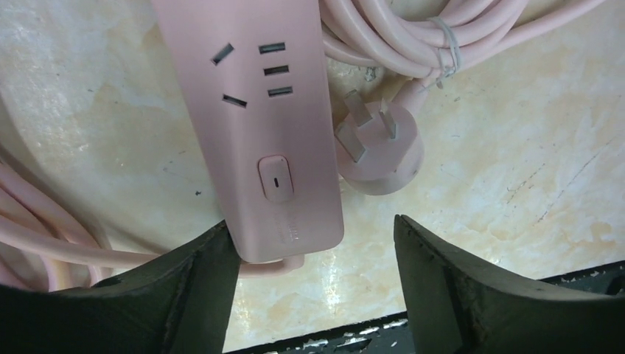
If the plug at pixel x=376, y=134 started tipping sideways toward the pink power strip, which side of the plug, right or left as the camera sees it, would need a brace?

Left.

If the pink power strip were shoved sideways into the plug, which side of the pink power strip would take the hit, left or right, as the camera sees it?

Right.

